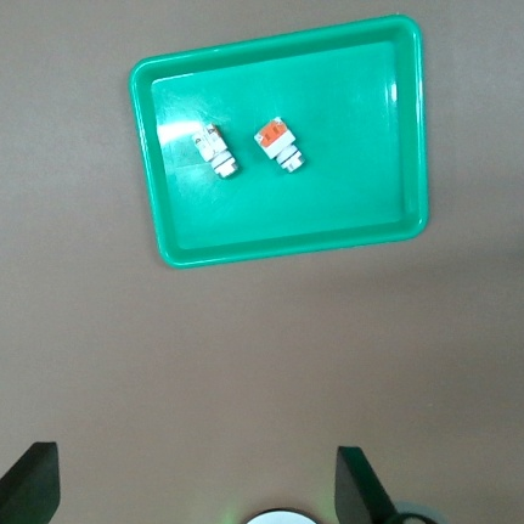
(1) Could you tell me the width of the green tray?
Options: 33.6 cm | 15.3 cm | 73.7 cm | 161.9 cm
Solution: 33.6 cm
